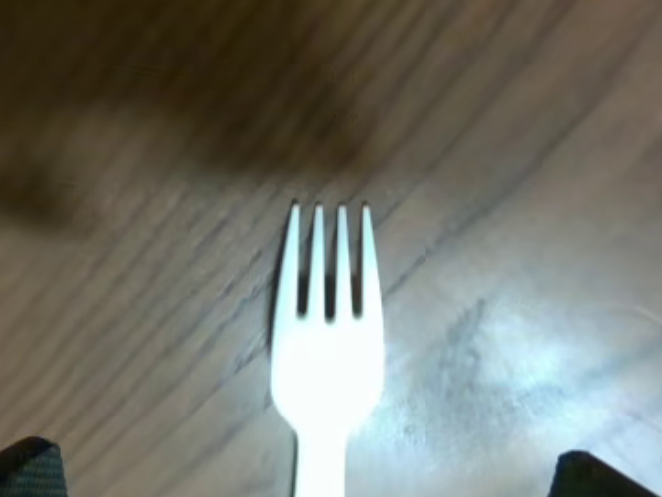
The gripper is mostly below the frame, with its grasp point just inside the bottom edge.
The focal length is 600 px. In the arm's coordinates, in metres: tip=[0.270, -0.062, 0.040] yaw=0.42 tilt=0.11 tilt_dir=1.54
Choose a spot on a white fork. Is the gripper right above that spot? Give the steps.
White fork: at (327, 349)
Spot straight below the gripper: (293, 352)
Offset right in the picture ≈ 0.008 m
Offset up in the picture ≈ 0.001 m
Picture right, in the arm's axes = (cos(yaw), sin(yaw)) = (cos(0.42), sin(0.42)) = (0.913, 0.408)
Picture up, in the arm's axes = (-sin(yaw), cos(yaw)) = (-0.408, 0.913)
Move = offset right · picture right + offset up · picture up = 0.008 · (0.913, 0.408) + 0.001 · (-0.408, 0.913) = (0.007, 0.004) m
Goal = tip + move = (0.270, -0.062) + (0.007, 0.004) = (0.277, -0.058) m
Length of the move = √(0.007² + 0.004²) = 0.008 m
Lined up (within 0.02 m)? 0.008 < 0.02, so yes
